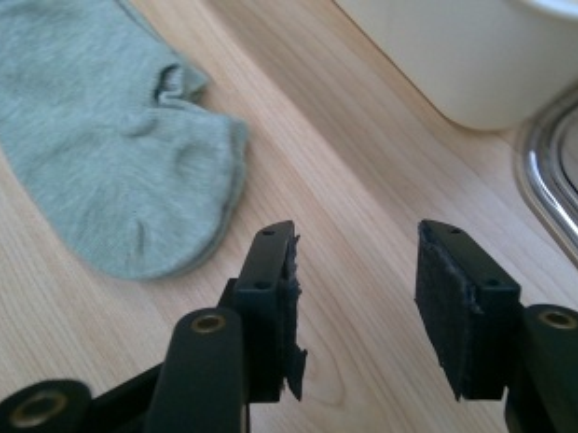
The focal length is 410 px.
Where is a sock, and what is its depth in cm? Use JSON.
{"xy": [103, 159], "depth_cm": 17.1}
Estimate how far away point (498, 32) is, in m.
0.104
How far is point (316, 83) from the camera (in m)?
0.174
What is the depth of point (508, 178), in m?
0.162
